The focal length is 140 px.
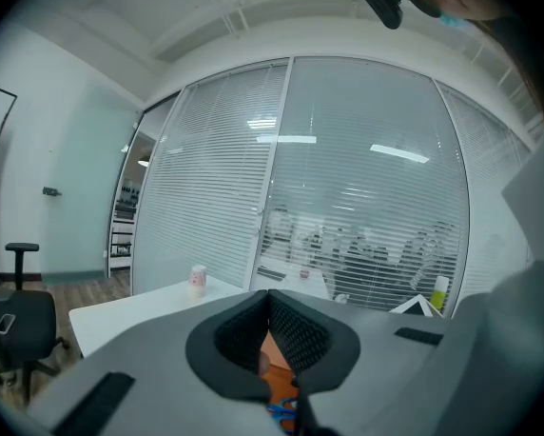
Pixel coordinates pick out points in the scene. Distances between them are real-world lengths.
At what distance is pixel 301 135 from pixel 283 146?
104 mm

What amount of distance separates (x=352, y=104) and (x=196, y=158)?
0.984 metres

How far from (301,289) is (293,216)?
0.323 meters

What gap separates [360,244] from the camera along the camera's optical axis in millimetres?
544

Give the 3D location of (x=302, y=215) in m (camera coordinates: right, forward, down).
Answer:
(0.135, 0.619, -0.011)

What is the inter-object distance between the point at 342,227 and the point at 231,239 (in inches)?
20.14

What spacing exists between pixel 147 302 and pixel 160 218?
0.713m

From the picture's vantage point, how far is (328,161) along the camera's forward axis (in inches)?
24.42

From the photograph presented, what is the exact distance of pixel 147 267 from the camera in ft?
2.717

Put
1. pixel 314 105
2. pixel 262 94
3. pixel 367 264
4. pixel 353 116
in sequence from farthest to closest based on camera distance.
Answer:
1. pixel 262 94
2. pixel 314 105
3. pixel 353 116
4. pixel 367 264

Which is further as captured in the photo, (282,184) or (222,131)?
(222,131)

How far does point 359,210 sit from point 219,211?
2.193ft

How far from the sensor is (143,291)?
32.69 inches

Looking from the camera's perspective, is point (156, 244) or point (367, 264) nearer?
point (367, 264)

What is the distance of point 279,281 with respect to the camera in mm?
604

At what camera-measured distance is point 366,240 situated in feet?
1.772

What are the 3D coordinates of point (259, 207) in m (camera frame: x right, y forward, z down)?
(-0.059, 0.655, -0.051)

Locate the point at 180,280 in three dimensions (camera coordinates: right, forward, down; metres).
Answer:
(-0.558, 0.735, 0.380)

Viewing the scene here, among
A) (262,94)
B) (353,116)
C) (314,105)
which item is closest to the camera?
(353,116)

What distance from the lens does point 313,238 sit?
596 mm

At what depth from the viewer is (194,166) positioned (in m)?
0.820

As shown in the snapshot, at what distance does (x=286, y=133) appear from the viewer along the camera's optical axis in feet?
2.255
